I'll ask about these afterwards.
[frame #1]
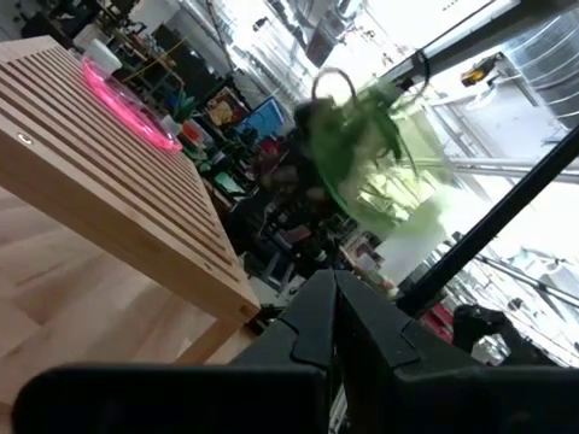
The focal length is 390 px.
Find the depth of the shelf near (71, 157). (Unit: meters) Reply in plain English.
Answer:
Looks like 0.25 m.
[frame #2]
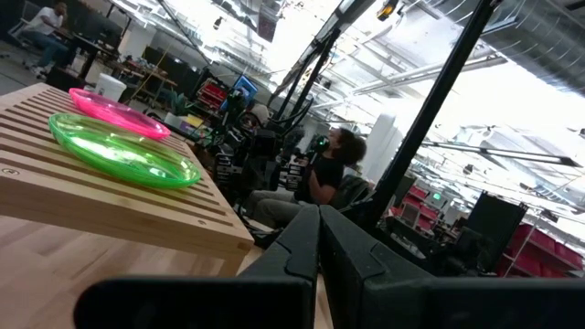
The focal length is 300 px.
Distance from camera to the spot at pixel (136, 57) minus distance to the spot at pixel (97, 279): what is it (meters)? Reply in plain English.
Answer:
Looks like 4.60 m.
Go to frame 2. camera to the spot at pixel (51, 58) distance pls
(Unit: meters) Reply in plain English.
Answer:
It's about 4.72 m away.
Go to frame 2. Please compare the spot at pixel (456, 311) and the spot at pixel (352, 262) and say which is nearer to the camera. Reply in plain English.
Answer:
The spot at pixel (456, 311) is closest.
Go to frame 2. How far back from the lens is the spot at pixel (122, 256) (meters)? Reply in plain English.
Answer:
Roughly 0.46 m.
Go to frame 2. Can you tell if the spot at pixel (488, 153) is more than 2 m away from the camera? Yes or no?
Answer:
yes
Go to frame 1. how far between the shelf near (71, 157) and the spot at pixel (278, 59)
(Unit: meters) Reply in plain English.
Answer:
That's roughly 5.24 m.
